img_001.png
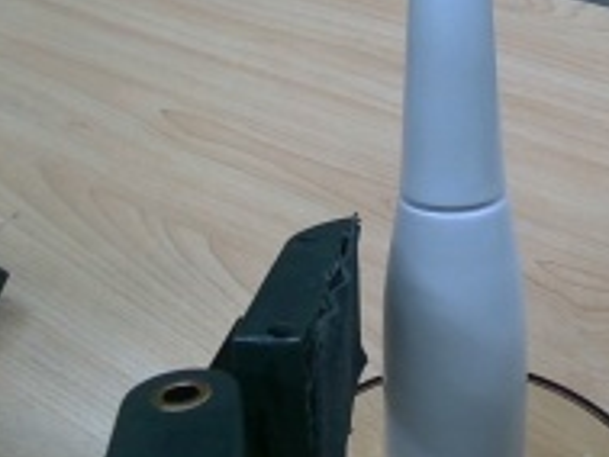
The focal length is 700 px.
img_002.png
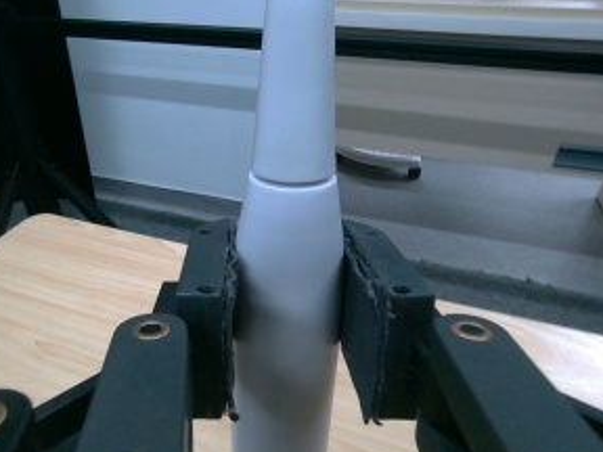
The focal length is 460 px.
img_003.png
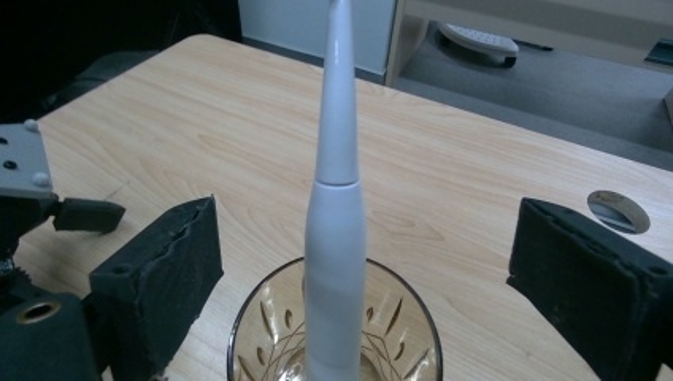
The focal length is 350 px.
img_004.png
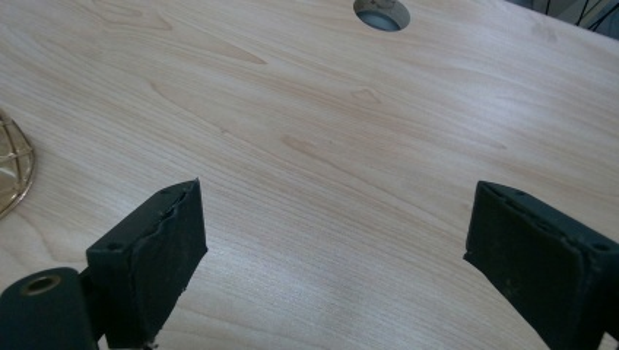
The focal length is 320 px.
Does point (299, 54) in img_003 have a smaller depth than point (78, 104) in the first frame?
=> No.
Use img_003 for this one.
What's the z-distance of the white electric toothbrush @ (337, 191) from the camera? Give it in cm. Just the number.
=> 11.3
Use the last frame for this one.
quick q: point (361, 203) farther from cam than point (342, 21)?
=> No.
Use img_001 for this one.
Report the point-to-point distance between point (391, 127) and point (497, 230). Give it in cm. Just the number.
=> 24.2
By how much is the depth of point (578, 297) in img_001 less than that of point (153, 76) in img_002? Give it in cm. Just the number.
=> 114.5
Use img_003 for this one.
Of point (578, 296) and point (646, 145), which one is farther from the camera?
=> point (646, 145)
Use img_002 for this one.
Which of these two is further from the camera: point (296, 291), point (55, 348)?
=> point (55, 348)
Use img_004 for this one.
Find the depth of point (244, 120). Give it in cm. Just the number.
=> 19.5
